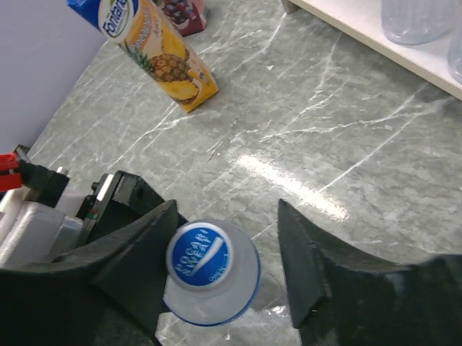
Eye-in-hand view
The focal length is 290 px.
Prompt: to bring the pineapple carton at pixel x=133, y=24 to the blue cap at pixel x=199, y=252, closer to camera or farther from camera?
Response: closer

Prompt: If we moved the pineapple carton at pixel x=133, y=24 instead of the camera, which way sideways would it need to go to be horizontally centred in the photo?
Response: right

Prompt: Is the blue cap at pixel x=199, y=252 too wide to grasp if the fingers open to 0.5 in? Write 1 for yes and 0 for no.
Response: 1

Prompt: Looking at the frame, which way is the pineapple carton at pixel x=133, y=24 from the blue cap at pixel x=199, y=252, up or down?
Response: up

